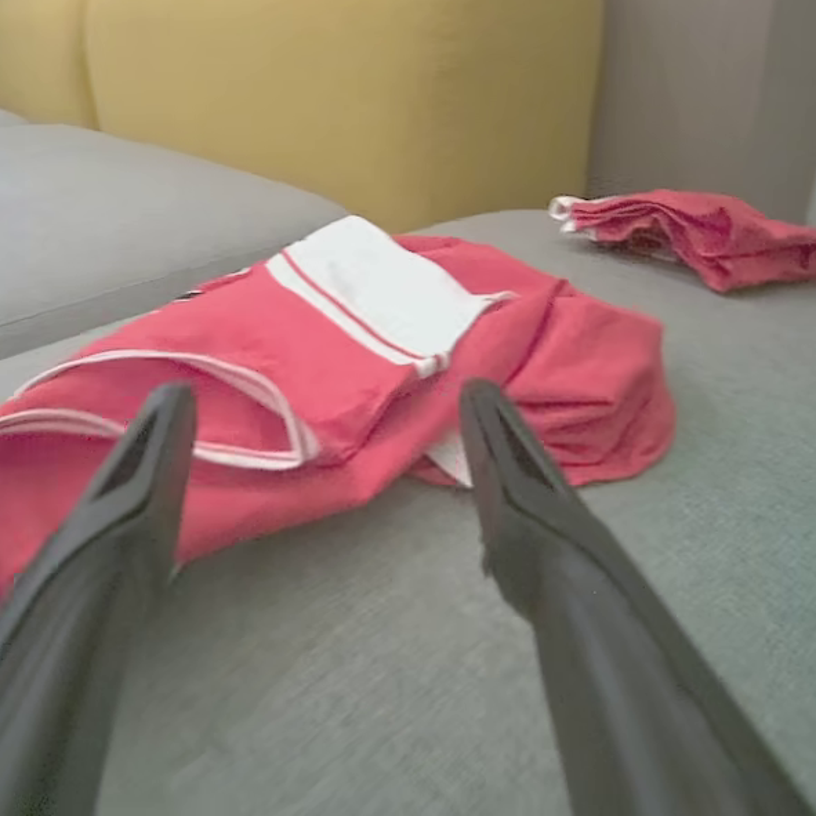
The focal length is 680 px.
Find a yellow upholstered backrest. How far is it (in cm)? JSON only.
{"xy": [25, 20], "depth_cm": 173.8}
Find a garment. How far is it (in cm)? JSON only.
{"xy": [743, 247], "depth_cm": 41.2}
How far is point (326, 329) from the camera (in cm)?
27.9
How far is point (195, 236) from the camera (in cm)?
68.2
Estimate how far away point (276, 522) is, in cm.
20.7
